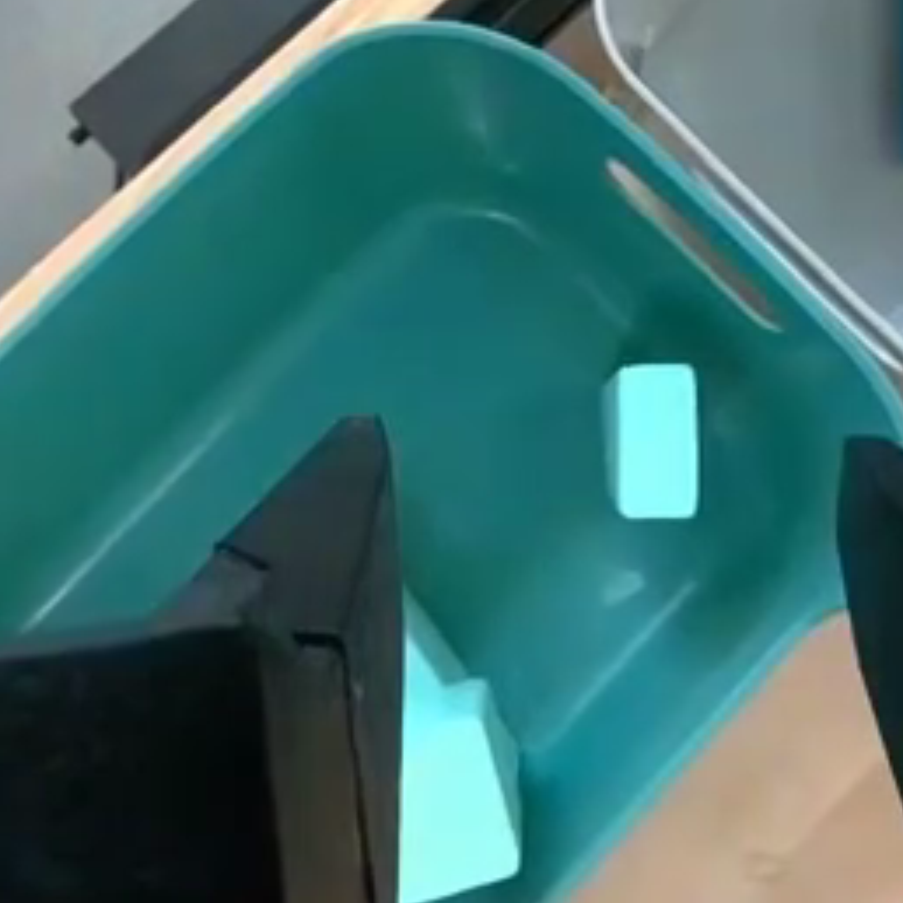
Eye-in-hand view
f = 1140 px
is the teal bin @ [432, 246] down or up from the light teal block @ [649, 390] in the frame up
Does the light teal block @ [649, 390] have a width smaller than 4 cm? Write 1 for yes and 0 for no. 1
In the photo, is the teal bin @ [432, 246] right or left of the light teal block @ [649, 390]? left
